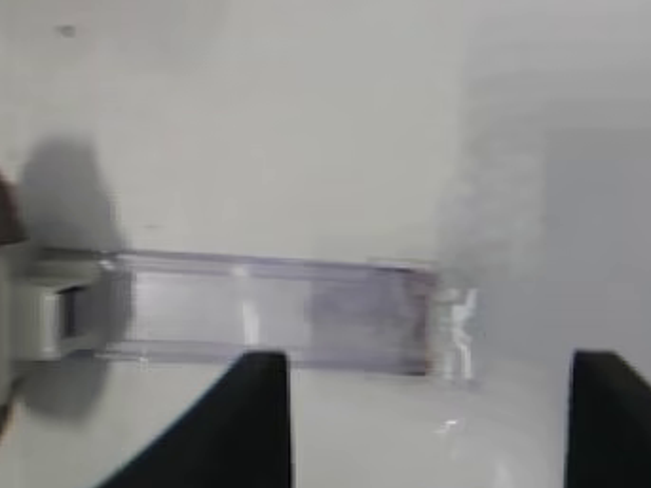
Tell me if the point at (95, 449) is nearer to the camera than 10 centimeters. no
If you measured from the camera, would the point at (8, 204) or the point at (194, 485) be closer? the point at (194, 485)
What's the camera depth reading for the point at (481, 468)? about 29.7 centimeters
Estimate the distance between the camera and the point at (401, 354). about 29.6 centimeters
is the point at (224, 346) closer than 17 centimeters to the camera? no
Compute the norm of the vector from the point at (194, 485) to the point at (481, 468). about 22.6 centimeters
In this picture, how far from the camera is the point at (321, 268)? about 29.5 centimeters
